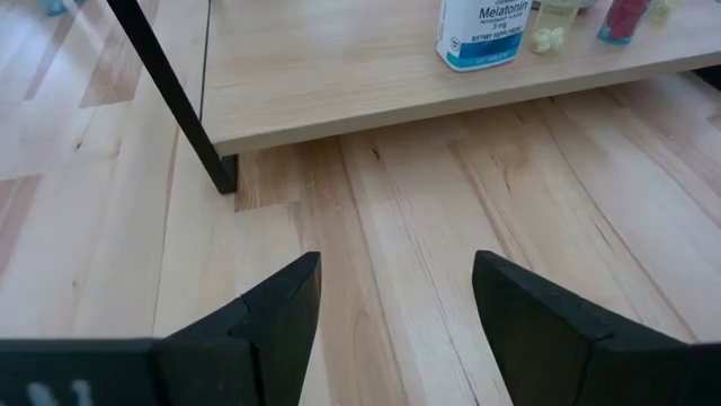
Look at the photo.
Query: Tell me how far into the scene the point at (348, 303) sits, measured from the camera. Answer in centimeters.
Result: About 20.1 centimetres.
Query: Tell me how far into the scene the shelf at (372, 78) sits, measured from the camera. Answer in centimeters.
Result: About 24.8 centimetres.
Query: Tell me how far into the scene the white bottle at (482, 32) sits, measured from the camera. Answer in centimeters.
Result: About 22.0 centimetres.
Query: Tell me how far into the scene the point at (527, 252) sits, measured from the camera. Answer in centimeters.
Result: About 21.6 centimetres.
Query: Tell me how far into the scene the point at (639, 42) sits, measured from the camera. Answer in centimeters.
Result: About 26.4 centimetres.
